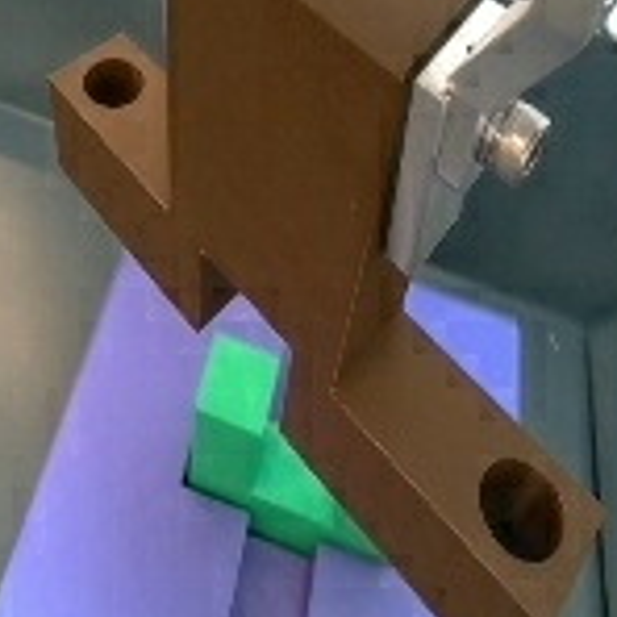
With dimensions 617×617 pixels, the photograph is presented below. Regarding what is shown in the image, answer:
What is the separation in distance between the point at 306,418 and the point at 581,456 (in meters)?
0.316

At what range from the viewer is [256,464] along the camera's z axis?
29.2cm

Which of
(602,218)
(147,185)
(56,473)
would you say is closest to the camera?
(147,185)

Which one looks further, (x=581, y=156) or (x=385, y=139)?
(x=581, y=156)

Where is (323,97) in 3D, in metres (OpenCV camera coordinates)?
(0.003, -0.030, 0.122)

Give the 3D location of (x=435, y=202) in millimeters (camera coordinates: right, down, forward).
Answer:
(24, -15, 123)

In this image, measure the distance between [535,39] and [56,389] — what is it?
1.101 ft

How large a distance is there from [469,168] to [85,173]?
13.8 centimetres

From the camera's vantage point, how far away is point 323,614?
0.985 feet

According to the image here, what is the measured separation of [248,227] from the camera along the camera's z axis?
15.7 cm

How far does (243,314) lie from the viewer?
36.0 centimetres

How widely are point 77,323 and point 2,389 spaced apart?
0.052 meters

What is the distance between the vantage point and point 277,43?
125 mm

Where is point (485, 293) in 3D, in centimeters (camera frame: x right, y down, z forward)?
(12.7, -0.9, 47.8)

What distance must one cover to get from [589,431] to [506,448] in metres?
0.313

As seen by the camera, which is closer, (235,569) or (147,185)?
(147,185)

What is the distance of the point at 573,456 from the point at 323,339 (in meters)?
0.329

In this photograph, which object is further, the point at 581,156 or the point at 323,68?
the point at 581,156

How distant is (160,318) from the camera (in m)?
0.346

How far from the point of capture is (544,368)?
457 millimetres

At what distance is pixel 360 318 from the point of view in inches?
6.02

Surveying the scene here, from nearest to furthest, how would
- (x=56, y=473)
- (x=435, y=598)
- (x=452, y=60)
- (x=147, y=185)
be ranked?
(x=452, y=60) < (x=435, y=598) < (x=147, y=185) < (x=56, y=473)

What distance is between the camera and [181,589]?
29.1 centimetres
